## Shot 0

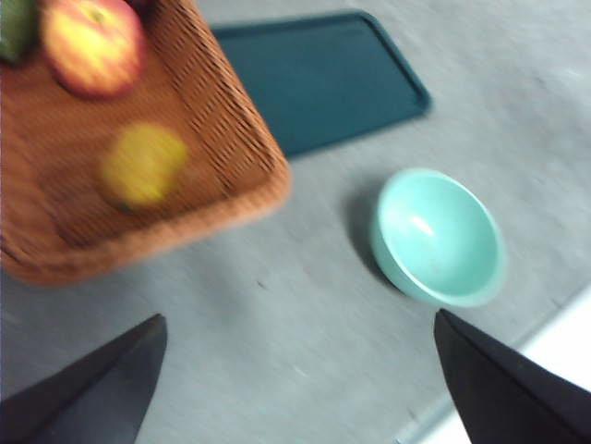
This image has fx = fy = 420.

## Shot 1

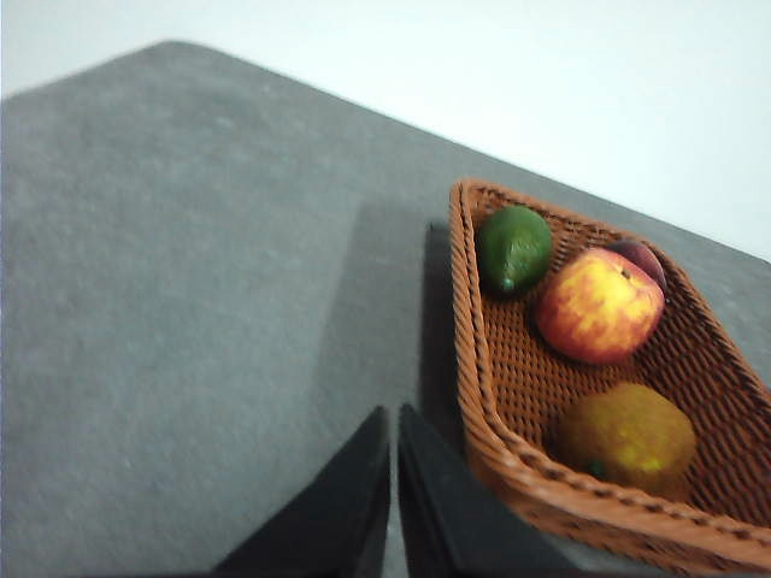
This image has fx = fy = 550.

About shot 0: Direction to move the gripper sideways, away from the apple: right.
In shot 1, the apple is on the right.
